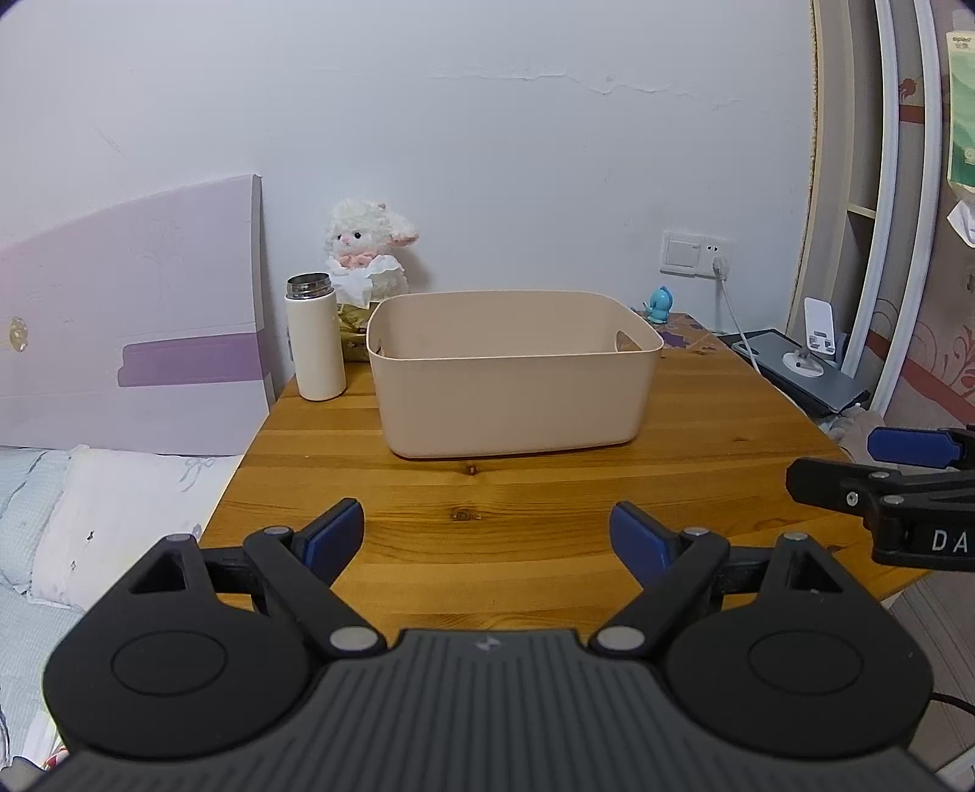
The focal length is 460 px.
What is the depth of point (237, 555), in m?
0.087
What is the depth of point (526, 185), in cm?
76.5
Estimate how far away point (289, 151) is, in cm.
68.5
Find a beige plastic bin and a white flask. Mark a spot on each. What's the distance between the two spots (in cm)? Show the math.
Beige plastic bin: pixel (472, 372), depth ≈ 38.8 cm
White flask: pixel (309, 301), depth ≈ 48.4 cm
Gap in the image plane ≈ 21.0 cm
Depth gap = 48.4 − 38.8 = 9.6 cm
Straight-line distance = √(gap in the image plane² + depth gap²) = √(21.0² + 9.6²) = 23.1 cm
